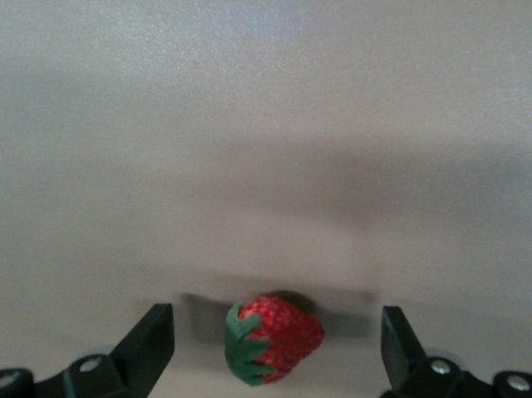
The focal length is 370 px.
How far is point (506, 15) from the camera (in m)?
0.13
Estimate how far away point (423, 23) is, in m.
0.13
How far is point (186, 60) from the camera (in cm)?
13.6
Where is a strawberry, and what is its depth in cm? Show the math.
Position in the image: (272, 336)
Endpoints: (230, 367), (296, 307)
Span in the image = √((296 - 230)² + (367 - 307)²) = 89 px
Real span ≈ 3.2 cm
Depth = focal length · real span / span in the image = 370 · 3.2 / 89 = 13.3 cm
